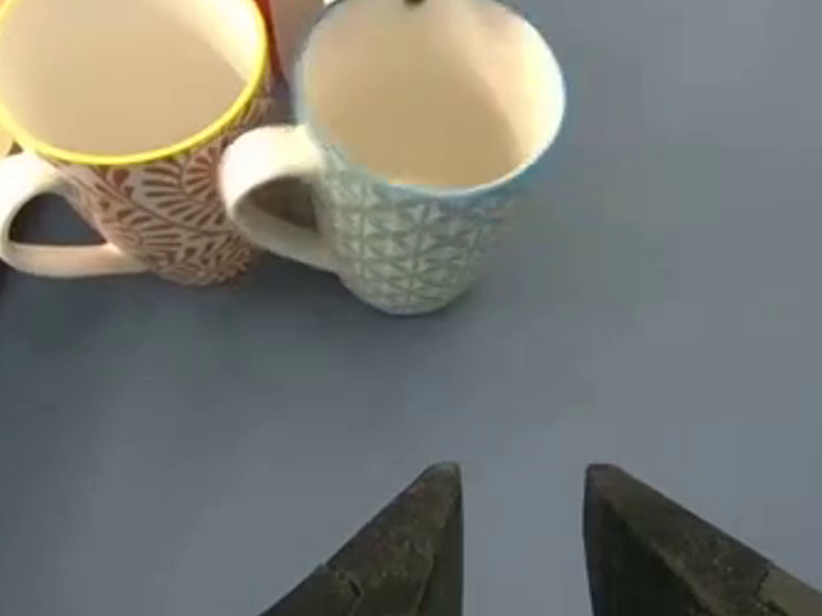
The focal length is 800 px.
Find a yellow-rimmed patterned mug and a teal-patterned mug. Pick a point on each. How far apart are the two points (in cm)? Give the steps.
Yellow-rimmed patterned mug: at (121, 60), depth ≈ 27.0 cm
Teal-patterned mug: at (428, 82), depth ≈ 26.7 cm
Difference in the image plane ≈ 10.5 cm
Depth difference = 27.0 - 26.7 = 0.3 cm
Total distance = √(difference in the image plane² + depth difference²) = √(10.5² + 0.3²) = 10.5 cm
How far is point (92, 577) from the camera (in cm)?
29.2
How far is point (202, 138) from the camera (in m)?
0.236
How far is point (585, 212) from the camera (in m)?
0.359
